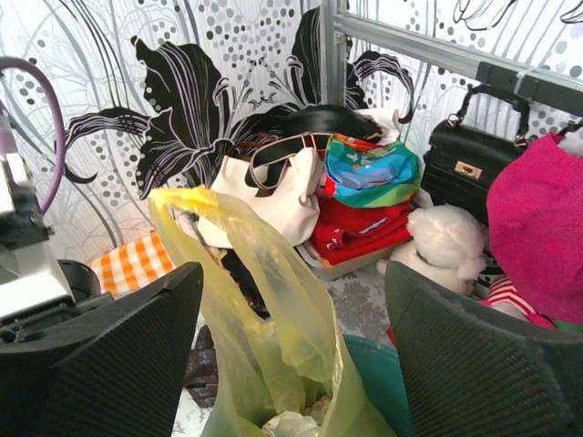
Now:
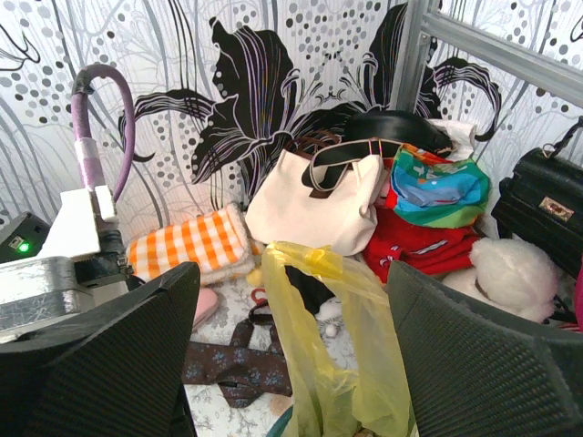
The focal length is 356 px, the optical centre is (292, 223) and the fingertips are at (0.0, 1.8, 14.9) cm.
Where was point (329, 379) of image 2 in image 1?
[256, 332]
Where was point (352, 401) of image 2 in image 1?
[280, 349]
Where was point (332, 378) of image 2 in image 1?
[260, 331]
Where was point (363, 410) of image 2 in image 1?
[291, 354]
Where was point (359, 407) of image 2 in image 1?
[287, 353]
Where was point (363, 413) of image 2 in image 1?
[291, 358]
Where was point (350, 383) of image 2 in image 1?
[277, 334]
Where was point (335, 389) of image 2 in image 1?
[263, 340]
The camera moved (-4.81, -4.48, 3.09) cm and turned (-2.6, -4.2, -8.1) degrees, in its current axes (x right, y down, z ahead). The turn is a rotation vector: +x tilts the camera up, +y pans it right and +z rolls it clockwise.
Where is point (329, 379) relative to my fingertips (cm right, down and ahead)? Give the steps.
Match in image 1: (256, 332)
Lens distortion: small
With the camera's turn undone = (256, 332) rotated by (2.6, 4.2, 8.1) degrees = (269, 310)
Parallax in y = 310 − 379 = -69 px
Pixels from centre = 310 − 223 = 87 px
Depth = (focal length × move down − pixels from centre × move ahead) / parallax = (356 × (-4.48) − 87 × 3.09) / (-69) = (-1594.88 − 268.83) / (-69) = -1863.71 / (-69) = 27.0 cm
Right of the camera = (x − centre x) × depth / focal length = (329 − 292) × 27.0 / 356 = 2.8 cm
Down from the camera = (y − centre y) × depth / focal length = (379 − 223) × 27.0 / 356 = 11.8 cm
Offset = (right, down, depth) − fingertips = (2.8, 11.8, 27.0) − (0.0, 1.8, 14.9) = (2.8, 10.0, 12.1) cm
Is that point where the fingertips would close? no
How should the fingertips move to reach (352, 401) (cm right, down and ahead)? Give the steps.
Match in image 1: (280, 349)
Lens distortion: small
With the camera's turn undone = (280, 349) rotated by (2.6, 4.2, 8.1) degrees = (290, 330)
Parallax in y = 330 − 401 = -71 px
Pixels from centre = 330 − 223 = 107 px
Depth = (focal length × move down − pixels from centre × move ahead) / parallax = (356 × (-4.48) − 107 × 3.09) / (-71) = (-1594.88 − 330.63) / (-71) = -1925.51 / (-71) = 27.1 cm
Right of the camera = (x − centre x) × depth / focal length = (352 − 292) × 27.1 / 356 = 4.6 cm
Down from the camera = (y − centre y) × depth / focal length = (401 − 223) × 27.1 / 356 = 13.6 cm
Offset = (right, down, depth) − fingertips = (4.6, 13.6, 27.1) − (0.0, 1.8, 14.9) = (4.6, 11.8, 12.2) cm
Is that point where the fingertips would close? no
